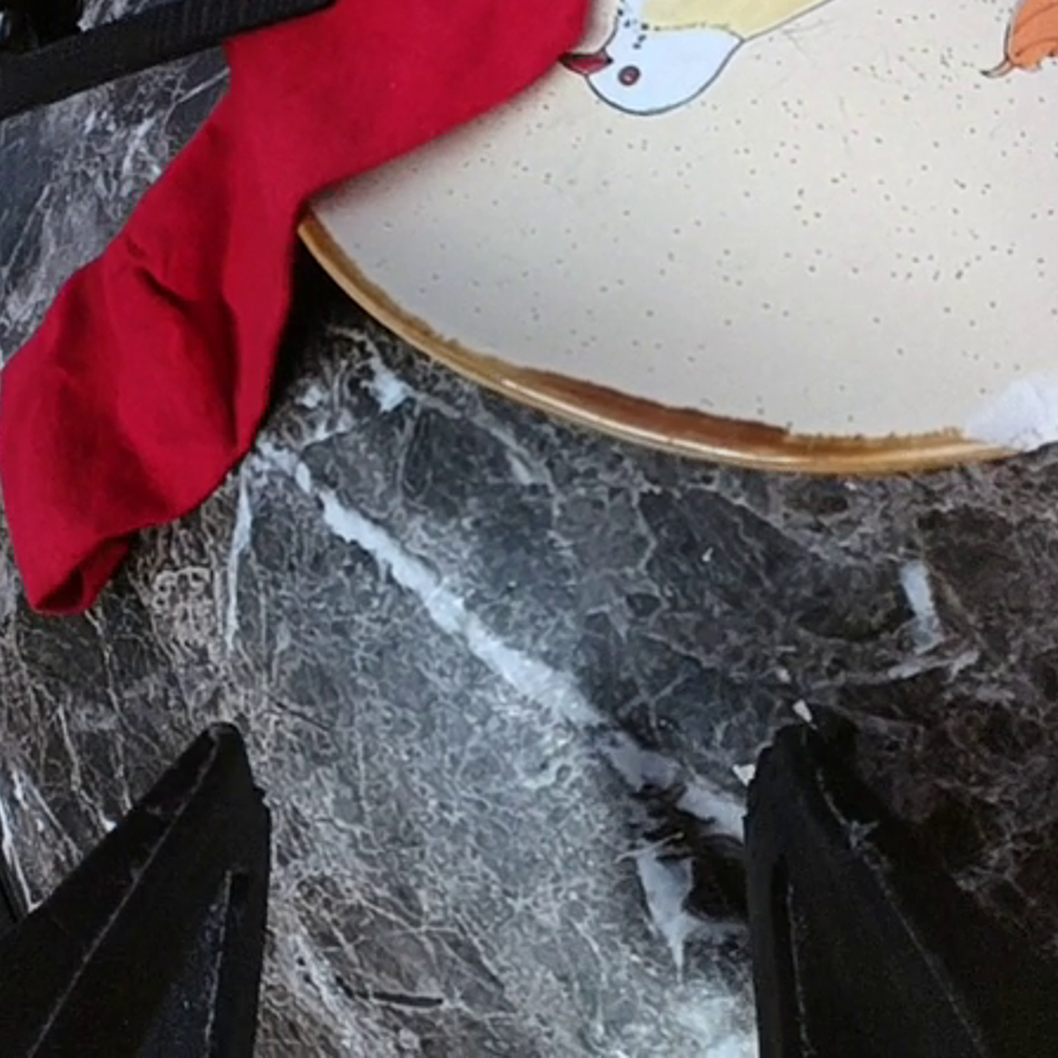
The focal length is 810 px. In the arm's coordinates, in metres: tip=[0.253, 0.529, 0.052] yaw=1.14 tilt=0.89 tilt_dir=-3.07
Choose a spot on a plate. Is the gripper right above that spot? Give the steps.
Plate: pixel (865, 195)
Where the gripper would land: (645, 732)
Offset right in the image ≈ 0.038 m
Offset up in the image ≈ 0.068 m
Image right, in the arm's axes = (cos(yaw), sin(yaw)) = (cos(1.14), sin(1.14)) = (0.418, 0.909)
Image up, in the arm's axes = (-sin(yaw), cos(yaw)) = (-0.909, 0.418)
Move = offset right × image right + offset up × image up = 0.038 × (0.418, 0.909) + 0.068 × (-0.909, 0.418) = (-0.046, 0.063) m
New position = tip + move = (0.253, 0.529) + (-0.046, 0.063) = (0.207, 0.592) m
Distance to move = √((-0.046)² + 0.063²) = 0.078 m
Lined up (within 0.02 m)? 0.078 ≥ 0.02, so no
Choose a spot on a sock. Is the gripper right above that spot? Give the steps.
Sock: pixel (133, 396)
Where the gripper would land: (645, 732)
Offset right in the image ≈ -0.112 m
Offset up in the image ≈ 0.063 m
Image right, in the arm's axes = (cos(yaw), sin(yaw)) = (cos(1.14), sin(1.14)) = (0.418, 0.909)
Image up, in the arm's axes = (-sin(yaw), cos(yaw)) = (-0.909, 0.418)
Move = offset right × image right + offset up × image up = -0.112 × (0.418, 0.909) + 0.063 × (-0.909, 0.418) = (-0.104, -0.075) m
New position = tip + move = (0.253, 0.529) + (-0.104, -0.075) = (0.149, 0.454) m
Distance to move = √((-0.104)² + (-0.075)²) = 0.128 m
Lined up (within 0.02 m)? 0.128 ≥ 0.02, so no
